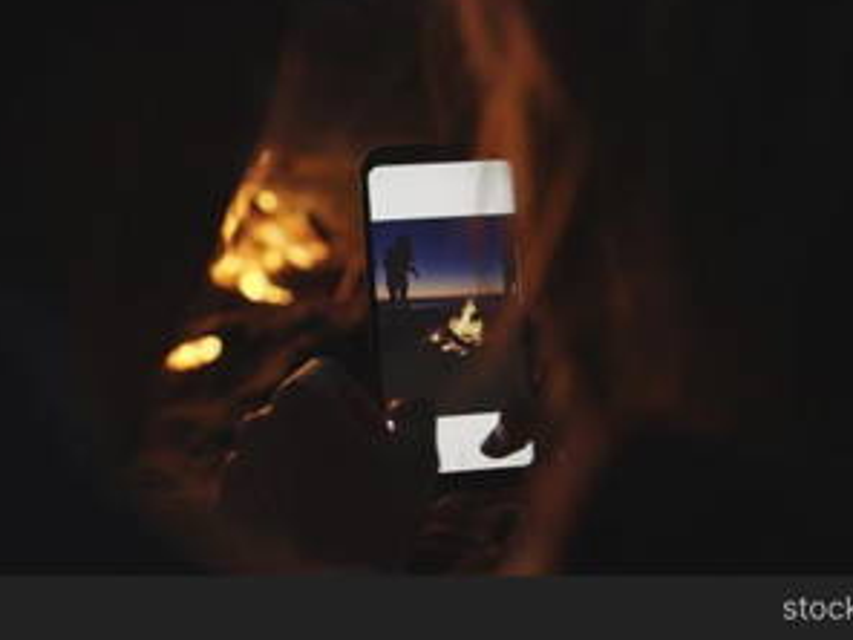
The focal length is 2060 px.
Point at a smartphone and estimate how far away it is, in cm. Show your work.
Pixel: (448, 295)
Opposite edges: (422, 148), (476, 477)
Size in pixels = √((476 − 422)² + (477 − 148)²) = 333 px
Physical size ≈ 14.6 cm
Depth = focal length × physical size ÷ size in pixels = 2060 × 14.6 ÷ 333 = 90.3 cm
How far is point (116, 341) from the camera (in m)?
0.645
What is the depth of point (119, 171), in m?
0.629
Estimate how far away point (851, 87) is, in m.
0.604
